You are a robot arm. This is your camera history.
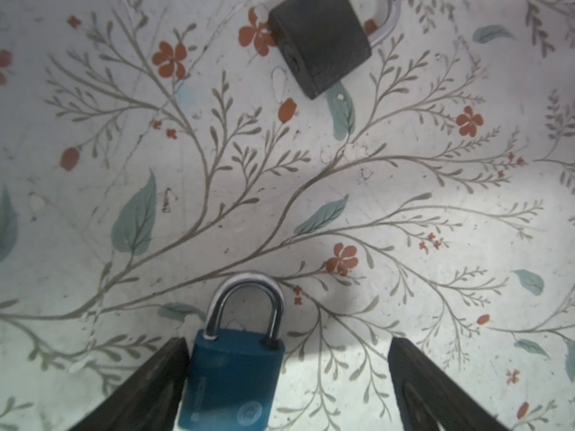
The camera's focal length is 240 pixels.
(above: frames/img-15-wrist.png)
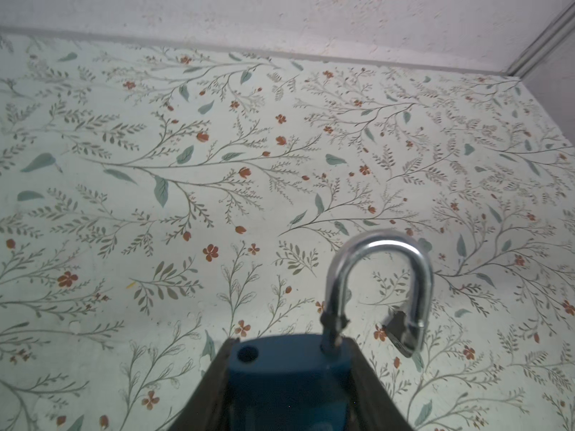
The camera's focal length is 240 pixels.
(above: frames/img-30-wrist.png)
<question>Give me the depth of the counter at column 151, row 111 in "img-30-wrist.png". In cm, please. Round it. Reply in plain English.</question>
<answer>It's roughly 32 cm from the lens.</answer>
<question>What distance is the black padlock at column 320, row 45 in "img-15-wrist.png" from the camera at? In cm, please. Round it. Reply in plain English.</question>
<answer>Roughly 9 cm.</answer>
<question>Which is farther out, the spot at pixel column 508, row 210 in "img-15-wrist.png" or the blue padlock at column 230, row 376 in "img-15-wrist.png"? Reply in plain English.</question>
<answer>The spot at pixel column 508, row 210 in "img-15-wrist.png" is deeper.</answer>
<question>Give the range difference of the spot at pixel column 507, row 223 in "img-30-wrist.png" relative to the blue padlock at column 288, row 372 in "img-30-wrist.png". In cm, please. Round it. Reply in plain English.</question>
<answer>29 cm more distance.</answer>
